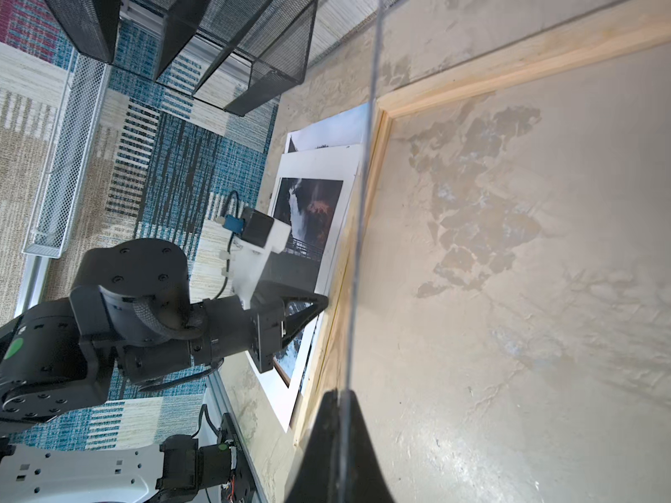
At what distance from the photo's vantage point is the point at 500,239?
0.221 metres

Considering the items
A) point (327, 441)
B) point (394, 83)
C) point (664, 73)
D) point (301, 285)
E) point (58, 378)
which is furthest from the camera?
point (301, 285)

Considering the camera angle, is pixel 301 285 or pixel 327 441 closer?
pixel 327 441

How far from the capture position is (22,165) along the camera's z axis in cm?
56.3

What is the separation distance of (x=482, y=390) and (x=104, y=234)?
0.787m

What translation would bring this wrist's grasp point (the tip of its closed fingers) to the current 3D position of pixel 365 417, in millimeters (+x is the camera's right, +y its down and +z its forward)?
(32, 118, 211)

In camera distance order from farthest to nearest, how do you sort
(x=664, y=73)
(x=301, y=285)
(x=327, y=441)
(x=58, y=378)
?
(x=301, y=285) > (x=58, y=378) > (x=664, y=73) > (x=327, y=441)

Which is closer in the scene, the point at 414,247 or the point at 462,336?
the point at 462,336

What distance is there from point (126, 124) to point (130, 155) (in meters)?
0.063

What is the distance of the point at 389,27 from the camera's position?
0.392 metres

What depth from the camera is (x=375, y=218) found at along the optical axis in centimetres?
34.8

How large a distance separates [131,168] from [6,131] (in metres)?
0.198

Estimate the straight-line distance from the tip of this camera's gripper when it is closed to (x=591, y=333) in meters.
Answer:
0.171

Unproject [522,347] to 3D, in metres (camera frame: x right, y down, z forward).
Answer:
(0.131, 0.063, 0.197)

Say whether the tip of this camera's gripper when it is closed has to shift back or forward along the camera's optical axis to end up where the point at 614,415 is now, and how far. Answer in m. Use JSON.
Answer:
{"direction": "forward", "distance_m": 0.061}

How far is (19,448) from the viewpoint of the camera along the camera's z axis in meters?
0.358

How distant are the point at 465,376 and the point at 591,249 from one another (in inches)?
4.80

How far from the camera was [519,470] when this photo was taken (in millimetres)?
187

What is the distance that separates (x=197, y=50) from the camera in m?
0.671

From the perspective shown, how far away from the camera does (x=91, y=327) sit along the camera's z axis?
0.211 m

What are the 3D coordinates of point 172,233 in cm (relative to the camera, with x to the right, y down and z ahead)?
(-41.5, -4.4, 72.4)

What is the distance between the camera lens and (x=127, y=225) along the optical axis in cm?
67.2

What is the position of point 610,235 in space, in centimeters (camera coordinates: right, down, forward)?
(16.7, -0.9, 16.9)

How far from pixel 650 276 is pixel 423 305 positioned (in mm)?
151

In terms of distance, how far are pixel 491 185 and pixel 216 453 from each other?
2.006 feet

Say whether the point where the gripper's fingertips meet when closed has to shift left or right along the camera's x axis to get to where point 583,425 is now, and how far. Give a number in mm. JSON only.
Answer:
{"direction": "right", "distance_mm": 147}

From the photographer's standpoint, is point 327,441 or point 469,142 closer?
point 327,441
